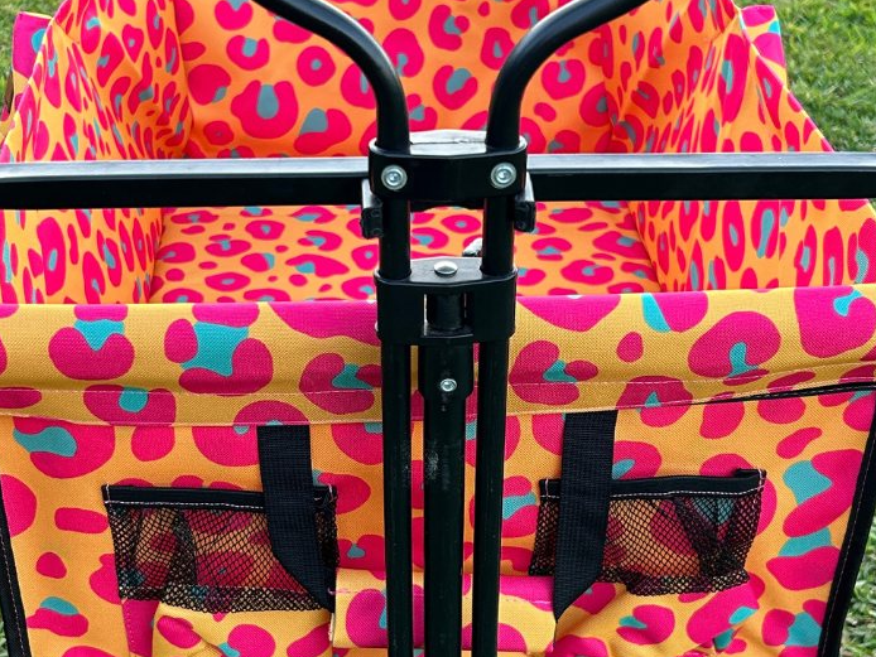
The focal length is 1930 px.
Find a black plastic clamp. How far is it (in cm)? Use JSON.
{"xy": [447, 177], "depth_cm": 81.9}
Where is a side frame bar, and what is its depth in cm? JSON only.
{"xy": [345, 193], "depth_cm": 85.4}
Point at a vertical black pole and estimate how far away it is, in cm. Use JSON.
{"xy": [487, 463], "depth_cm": 90.3}
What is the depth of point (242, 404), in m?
0.93
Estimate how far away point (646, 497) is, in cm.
99.0
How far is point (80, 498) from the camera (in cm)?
97.2
